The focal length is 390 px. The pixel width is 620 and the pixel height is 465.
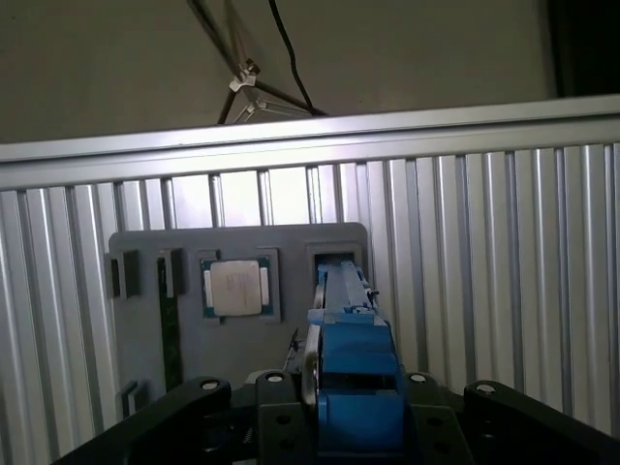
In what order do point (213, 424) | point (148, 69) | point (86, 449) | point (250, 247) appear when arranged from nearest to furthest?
point (86, 449)
point (213, 424)
point (250, 247)
point (148, 69)

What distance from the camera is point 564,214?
12.23 inches

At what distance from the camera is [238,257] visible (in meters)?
0.299

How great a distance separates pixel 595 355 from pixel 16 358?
47.8 centimetres

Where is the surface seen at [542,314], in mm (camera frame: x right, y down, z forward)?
(191, 63, 312)

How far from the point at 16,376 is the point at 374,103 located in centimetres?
100.4

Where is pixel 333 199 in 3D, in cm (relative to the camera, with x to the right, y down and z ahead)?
(2.0, -3.1, 30.8)

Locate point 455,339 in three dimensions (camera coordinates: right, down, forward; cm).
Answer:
(12.0, 8.3, 31.3)

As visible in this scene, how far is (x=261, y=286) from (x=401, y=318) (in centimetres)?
11.7

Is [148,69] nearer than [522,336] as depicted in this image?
No

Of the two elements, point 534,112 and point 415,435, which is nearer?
point 415,435

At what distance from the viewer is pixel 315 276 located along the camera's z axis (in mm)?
295

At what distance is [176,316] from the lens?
0.301m

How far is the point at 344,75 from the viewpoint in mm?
1079

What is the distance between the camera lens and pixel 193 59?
1088 mm

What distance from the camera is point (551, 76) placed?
1.074 meters

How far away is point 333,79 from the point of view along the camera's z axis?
3.542 feet

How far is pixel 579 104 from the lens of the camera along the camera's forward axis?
303 mm

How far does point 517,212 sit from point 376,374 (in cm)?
25.8

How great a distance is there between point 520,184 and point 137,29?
1163mm

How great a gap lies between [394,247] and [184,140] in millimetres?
189

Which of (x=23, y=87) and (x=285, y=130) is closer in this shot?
(x=285, y=130)

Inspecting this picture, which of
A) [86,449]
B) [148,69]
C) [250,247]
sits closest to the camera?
[86,449]
